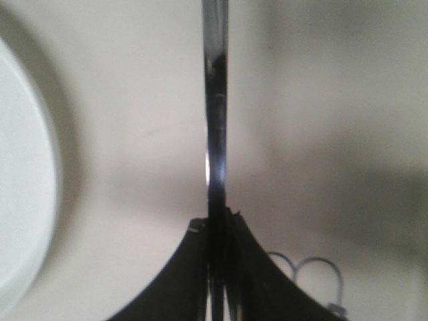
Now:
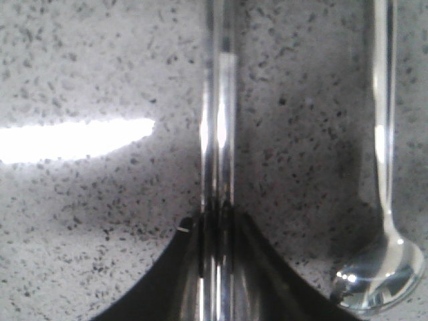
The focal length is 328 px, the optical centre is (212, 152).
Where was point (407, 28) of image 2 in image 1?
out of view
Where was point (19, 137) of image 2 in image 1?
out of view
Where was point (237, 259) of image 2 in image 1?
on the gripper
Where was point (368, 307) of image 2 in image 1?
out of view
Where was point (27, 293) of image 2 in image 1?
out of view
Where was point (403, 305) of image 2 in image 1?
out of view
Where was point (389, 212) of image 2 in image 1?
out of view
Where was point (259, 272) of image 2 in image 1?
on the gripper
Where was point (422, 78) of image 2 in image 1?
out of view
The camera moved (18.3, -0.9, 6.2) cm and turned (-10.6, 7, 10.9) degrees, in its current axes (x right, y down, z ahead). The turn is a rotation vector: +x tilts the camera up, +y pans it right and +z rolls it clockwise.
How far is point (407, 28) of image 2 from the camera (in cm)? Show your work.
Same point in image 1: out of view, so can't triangulate
Depth ≈ 10.8 cm
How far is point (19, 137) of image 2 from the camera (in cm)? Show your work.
Same point in image 1: out of view, so can't triangulate
Depth ≈ 11.1 cm
